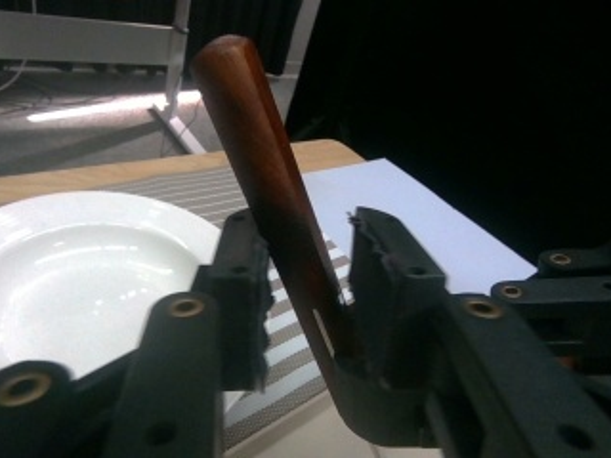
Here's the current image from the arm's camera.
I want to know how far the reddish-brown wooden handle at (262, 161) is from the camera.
11 cm
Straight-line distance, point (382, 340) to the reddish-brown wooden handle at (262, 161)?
5 cm
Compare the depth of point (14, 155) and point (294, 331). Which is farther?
point (14, 155)
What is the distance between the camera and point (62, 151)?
141 cm
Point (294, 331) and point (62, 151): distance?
144 cm
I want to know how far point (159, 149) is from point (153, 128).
16 cm
